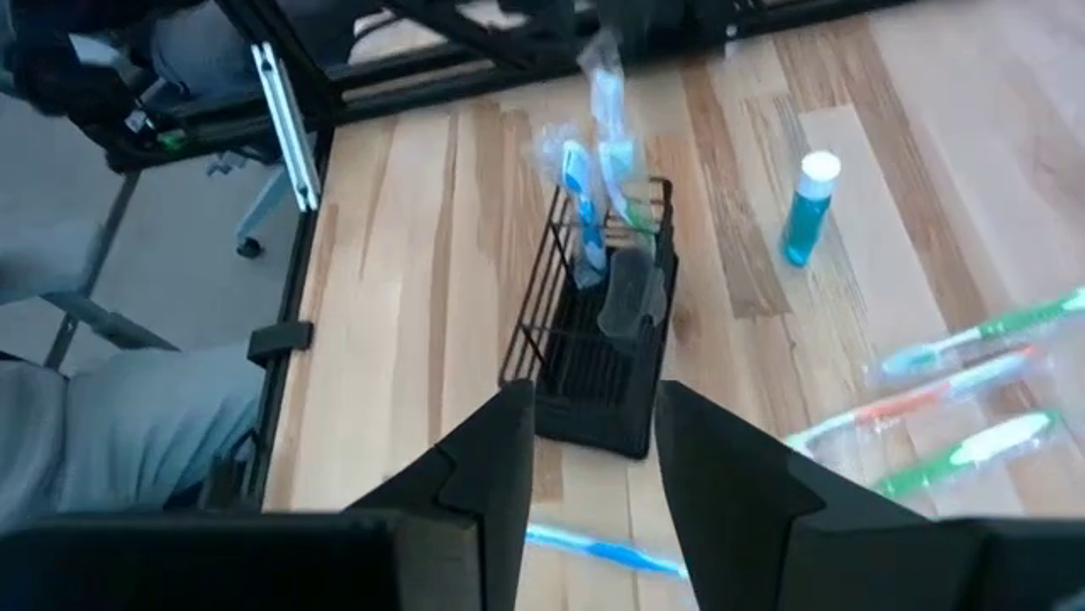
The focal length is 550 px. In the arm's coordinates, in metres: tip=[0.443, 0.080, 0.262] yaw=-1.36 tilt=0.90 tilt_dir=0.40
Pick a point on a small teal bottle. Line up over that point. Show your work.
Small teal bottle: at (819, 177)
Where the gripper would land: (659, 552)
Gap right in the image ≈ 0.120 m
Gap up in the image ≈ 0.195 m
Image right, in the arm's axes = (cos(yaw), sin(yaw)) = (cos(-1.36), sin(-1.36)) = (0.209, -0.978)
Image up, in the arm's axes = (-sin(yaw), cos(yaw)) = (0.978, 0.209)
Move = gap right × image right + gap up × image up = 0.120 × (0.209, -0.978) + 0.195 × (0.978, 0.209) = (0.216, -0.077) m
Goal = tip + move = (0.443, 0.080) + (0.216, -0.077) = (0.659, 0.003) m
Length of the move = √(0.216² + (-0.077)²) = 0.229 m
Lined up before the move (within 0.02 m)? 0.229 ≥ 0.02, so no
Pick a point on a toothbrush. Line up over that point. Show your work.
Toothbrush: at (1007, 438)
Where the gripper would land: (659, 552)
Gap right in the image ≈ 0.207 m
Gap up in the image ≈ 0.055 m
Image right, in the arm's axes = (cos(yaw), sin(yaw)) = (cos(-1.36), sin(-1.36)) = (0.209, -0.978)
Image up, in the arm's axes = (-sin(yaw), cos(yaw)) = (0.978, 0.209)
Move = gap right × image right + gap up × image up = 0.207 × (0.209, -0.978) + 0.055 × (0.978, 0.209) = (0.097, -0.191) m
Goal = tip + move = (0.443, 0.080) + (0.097, -0.191) = (0.540, -0.111) m
Length of the move = √(0.097² + (-0.191)²) = 0.214 m
Lined up before the move (within 0.02 m)? 0.214 ≥ 0.02, so no
